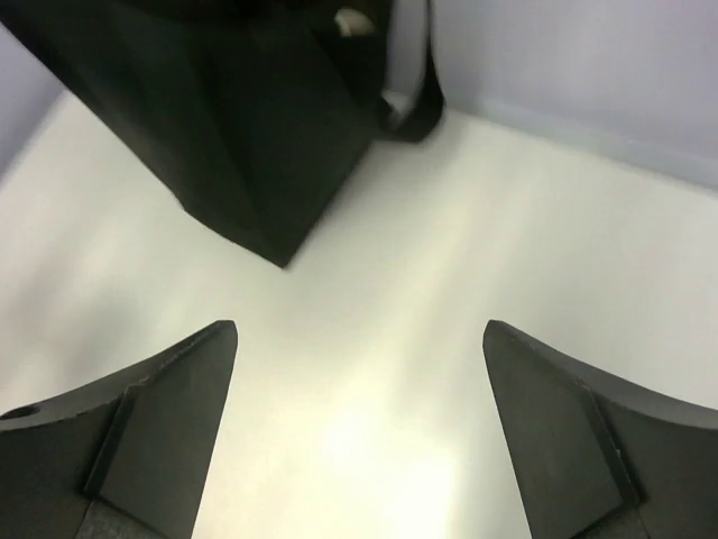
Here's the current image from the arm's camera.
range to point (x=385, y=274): 0.51 m.
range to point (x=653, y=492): 0.06 m.
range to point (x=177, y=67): 0.27 m.
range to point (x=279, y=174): 0.41 m.
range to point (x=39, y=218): 0.67 m.
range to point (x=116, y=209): 0.64 m.
